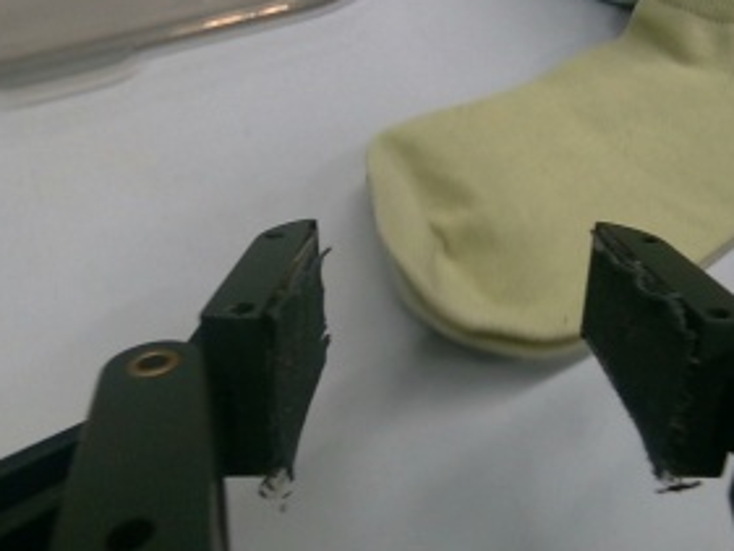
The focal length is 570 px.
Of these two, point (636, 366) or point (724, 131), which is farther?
point (724, 131)

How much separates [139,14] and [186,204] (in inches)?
3.19

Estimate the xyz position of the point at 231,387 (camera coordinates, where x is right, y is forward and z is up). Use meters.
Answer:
(-0.018, 0.080, -0.015)

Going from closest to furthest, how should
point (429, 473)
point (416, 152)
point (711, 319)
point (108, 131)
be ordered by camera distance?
point (711, 319) < point (429, 473) < point (416, 152) < point (108, 131)

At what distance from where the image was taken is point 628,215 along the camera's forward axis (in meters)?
0.153

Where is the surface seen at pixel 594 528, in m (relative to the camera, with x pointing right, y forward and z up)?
(0.051, 0.122, -0.057)

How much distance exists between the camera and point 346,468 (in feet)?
0.424

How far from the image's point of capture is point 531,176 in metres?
0.159

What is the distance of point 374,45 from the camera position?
0.195 m

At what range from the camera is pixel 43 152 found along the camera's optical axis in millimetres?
173

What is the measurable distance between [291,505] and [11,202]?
114mm

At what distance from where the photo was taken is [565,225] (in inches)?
5.88

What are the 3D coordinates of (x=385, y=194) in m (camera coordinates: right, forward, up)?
(0.005, 0.133, 0.019)

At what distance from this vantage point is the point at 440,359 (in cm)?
14.1

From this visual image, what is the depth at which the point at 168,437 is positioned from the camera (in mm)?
64

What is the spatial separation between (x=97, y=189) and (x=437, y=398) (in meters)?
0.112

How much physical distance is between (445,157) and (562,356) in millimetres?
61

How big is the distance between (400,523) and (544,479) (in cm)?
3.4

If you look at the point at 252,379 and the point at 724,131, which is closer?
the point at 252,379

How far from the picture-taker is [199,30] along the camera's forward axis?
197mm

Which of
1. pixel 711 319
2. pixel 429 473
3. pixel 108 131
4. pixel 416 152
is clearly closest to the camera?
pixel 711 319

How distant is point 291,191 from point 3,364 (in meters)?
0.083
